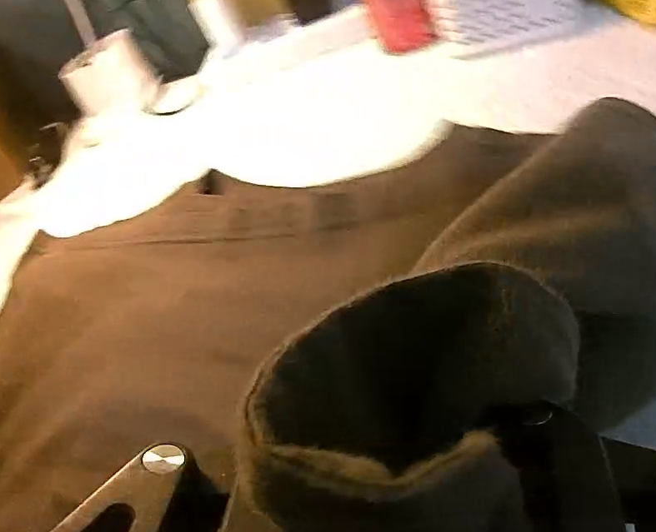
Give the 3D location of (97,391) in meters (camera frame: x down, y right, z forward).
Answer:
(0.074, -0.130, 0.263)

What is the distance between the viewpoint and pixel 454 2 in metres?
0.284

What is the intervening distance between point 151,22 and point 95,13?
66 millimetres

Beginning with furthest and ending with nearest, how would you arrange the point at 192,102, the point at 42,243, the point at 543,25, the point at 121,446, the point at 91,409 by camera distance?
1. the point at 192,102
2. the point at 42,243
3. the point at 543,25
4. the point at 91,409
5. the point at 121,446

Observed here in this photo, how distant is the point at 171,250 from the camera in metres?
0.311

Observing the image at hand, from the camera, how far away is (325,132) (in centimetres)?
33.0

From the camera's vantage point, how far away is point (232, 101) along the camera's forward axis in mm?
420

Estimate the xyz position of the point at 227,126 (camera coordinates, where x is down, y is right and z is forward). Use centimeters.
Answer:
(-10.8, -8.2, 39.6)

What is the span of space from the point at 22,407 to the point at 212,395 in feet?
0.485

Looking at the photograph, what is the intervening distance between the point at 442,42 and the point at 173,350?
0.275m

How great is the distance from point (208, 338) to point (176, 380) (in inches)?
1.10

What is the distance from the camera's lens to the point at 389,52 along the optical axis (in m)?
0.358

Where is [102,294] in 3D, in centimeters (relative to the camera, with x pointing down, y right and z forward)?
(2.3, -14.6, 31.1)

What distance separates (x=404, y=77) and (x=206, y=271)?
18.5 centimetres

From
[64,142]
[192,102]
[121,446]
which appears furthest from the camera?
[64,142]

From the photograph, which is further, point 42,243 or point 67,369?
point 42,243

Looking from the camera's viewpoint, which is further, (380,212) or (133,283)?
(133,283)

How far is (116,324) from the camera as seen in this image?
0.950 ft

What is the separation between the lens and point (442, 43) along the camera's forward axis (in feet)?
1.114

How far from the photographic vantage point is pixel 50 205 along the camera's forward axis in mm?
447

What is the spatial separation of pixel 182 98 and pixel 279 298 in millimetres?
305

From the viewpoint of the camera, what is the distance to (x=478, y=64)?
30.4cm

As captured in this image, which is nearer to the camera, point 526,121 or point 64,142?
point 526,121
